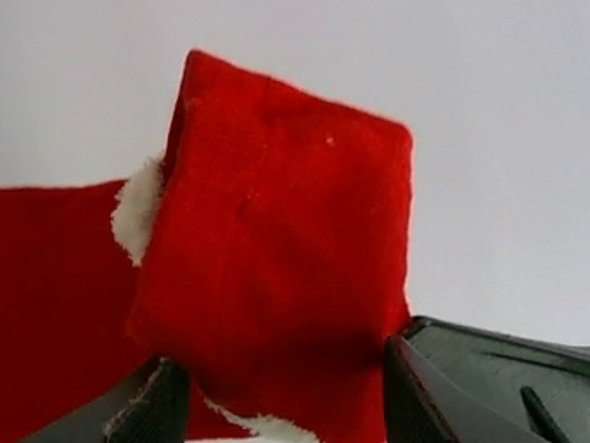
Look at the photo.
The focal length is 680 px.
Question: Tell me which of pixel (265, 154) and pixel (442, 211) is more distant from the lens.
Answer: pixel (442, 211)

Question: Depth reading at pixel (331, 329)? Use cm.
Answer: 14.2 cm

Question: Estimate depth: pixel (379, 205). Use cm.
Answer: 14.5 cm

